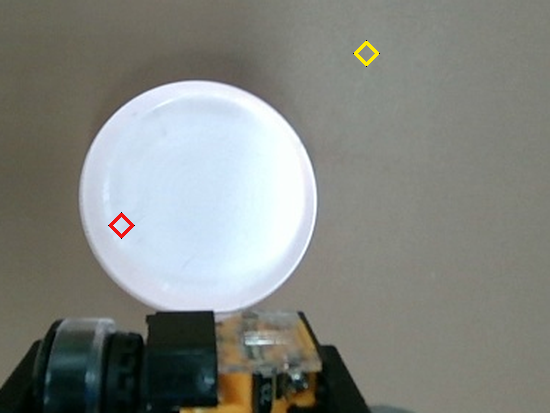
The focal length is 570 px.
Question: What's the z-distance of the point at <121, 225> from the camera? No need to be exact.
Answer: Roughly 45 centimetres.

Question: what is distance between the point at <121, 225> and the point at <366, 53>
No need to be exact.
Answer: Roughly 24 centimetres.

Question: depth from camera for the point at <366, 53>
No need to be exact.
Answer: Roughly 43 centimetres.

